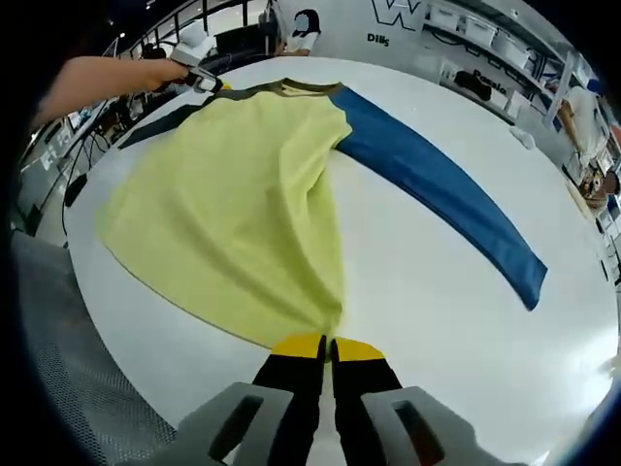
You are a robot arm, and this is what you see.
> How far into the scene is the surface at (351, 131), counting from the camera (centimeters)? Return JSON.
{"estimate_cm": 22.5}
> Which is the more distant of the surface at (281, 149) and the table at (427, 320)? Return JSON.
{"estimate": "surface at (281, 149)"}
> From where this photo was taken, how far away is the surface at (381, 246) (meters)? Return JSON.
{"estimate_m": 0.154}
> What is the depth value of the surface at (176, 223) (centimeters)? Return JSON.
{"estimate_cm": 15.0}
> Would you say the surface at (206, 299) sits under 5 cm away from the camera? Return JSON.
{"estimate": false}
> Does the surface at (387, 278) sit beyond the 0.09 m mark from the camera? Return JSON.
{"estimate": true}
